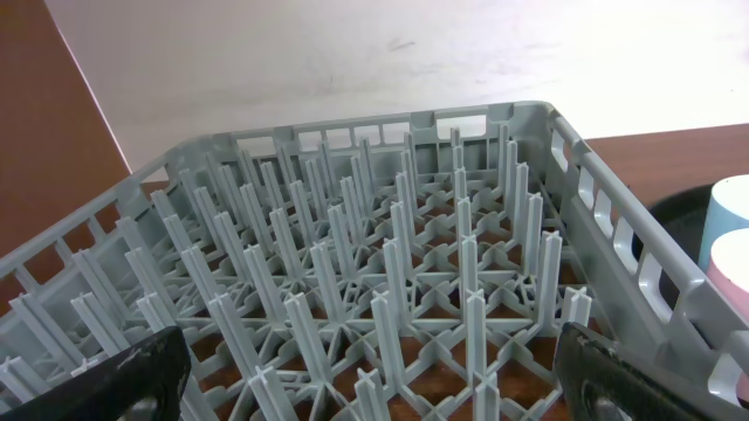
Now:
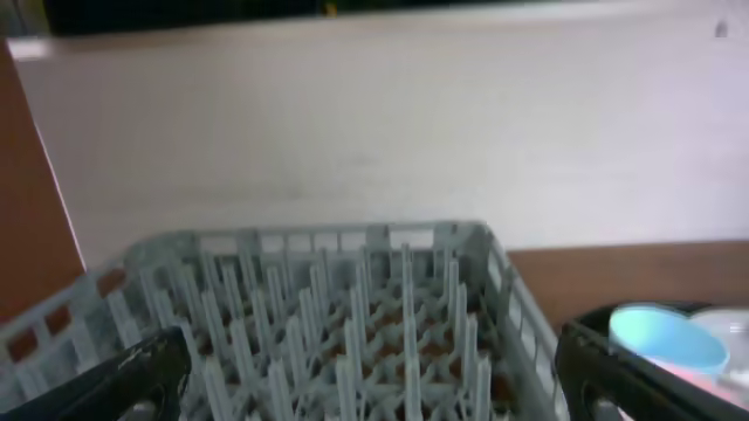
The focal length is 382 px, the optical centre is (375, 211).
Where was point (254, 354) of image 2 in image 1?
[299, 249]
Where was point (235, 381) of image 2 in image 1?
[282, 273]
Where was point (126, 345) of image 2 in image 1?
[176, 243]
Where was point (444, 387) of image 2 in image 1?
[502, 273]
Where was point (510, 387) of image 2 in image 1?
[578, 271]
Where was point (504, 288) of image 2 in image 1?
[572, 167]
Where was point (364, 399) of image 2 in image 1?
[415, 286]
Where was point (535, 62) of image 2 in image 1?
out of view
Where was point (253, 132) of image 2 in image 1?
[279, 20]
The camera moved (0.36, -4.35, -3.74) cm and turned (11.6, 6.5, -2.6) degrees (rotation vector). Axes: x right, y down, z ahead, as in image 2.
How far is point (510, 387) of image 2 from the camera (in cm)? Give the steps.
Match in image 1: (578, 271)
Lens distortion: small
Corrected for the turn = (578, 271) rotated by (-11.6, -6.5, 2.6) degrees = (530, 357)
Parallax in y = 357 - 387 = -30 px
Pixels from centre = 357 - 211 = 146 px
Depth = (focal length × move down - pixels from centre × move ahead) / parallax = (382 × (-4.35) - 146 × (-3.74)) / (-30) = (-1661.7 - (-546.04)) / (-30) = -1115.66 / (-30) = 37.2 cm
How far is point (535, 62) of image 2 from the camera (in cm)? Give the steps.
Match in image 1: out of view, so can't triangulate
Depth by eye ≈ 56.1 cm
